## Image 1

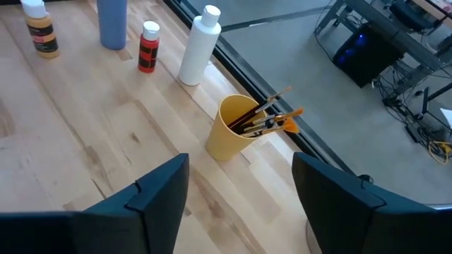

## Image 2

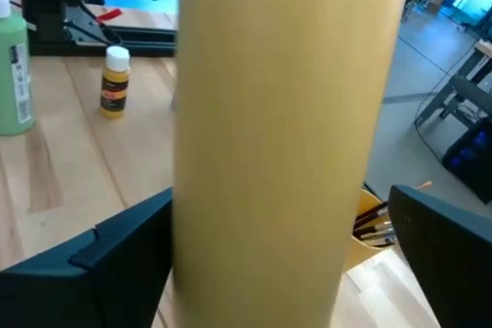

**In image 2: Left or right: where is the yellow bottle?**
left

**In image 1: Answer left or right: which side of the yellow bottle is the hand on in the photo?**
right

